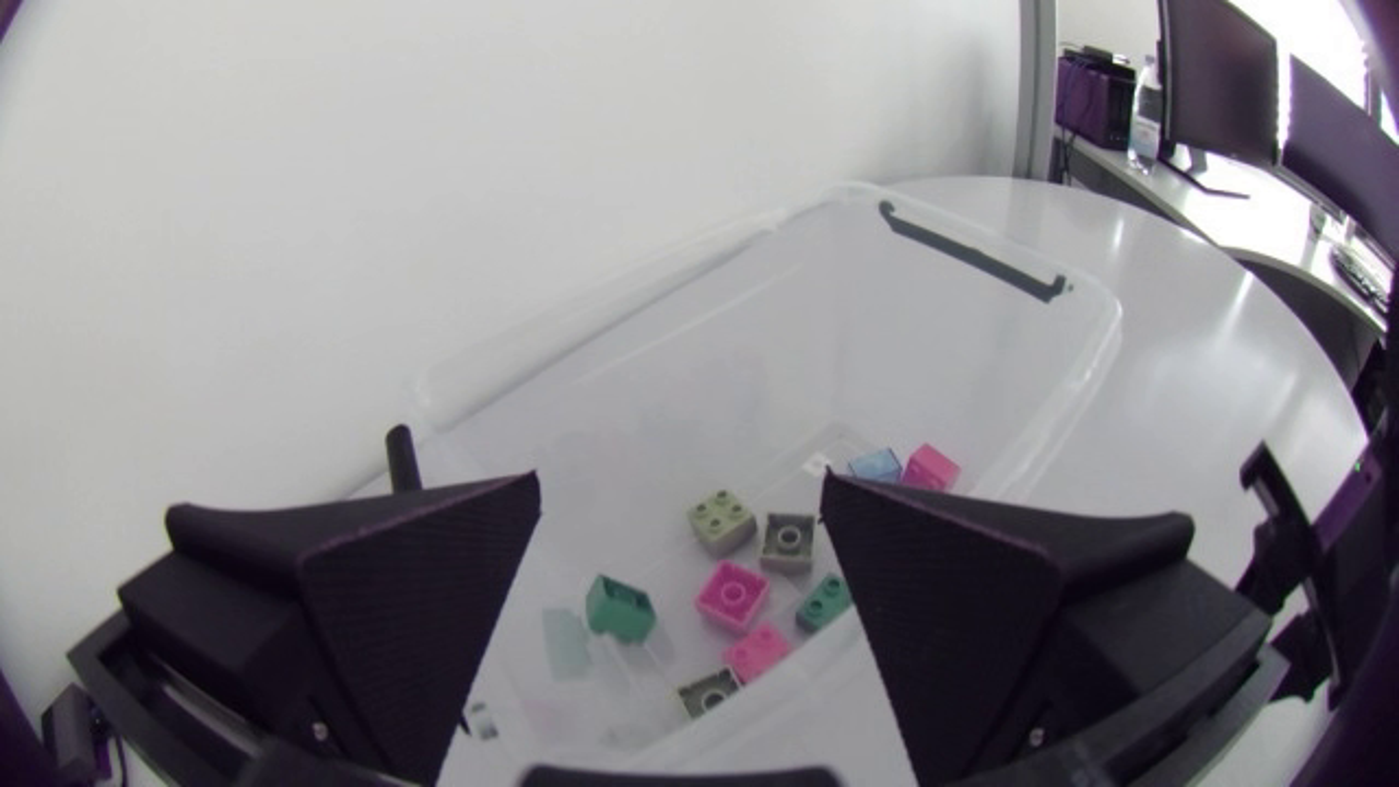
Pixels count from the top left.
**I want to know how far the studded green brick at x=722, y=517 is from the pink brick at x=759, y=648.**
Approximately 87 millimeters.

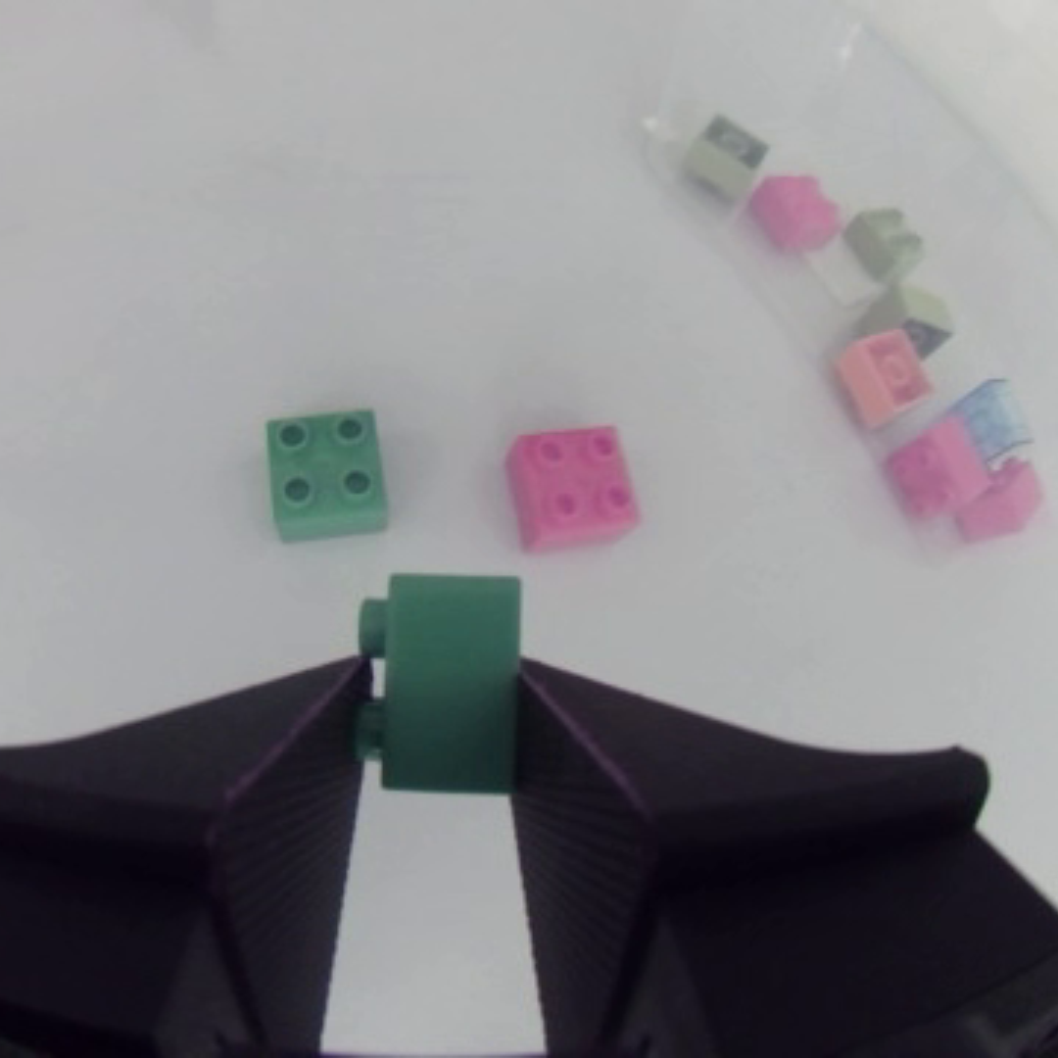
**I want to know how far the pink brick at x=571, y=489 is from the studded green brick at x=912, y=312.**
Approximately 167 millimeters.

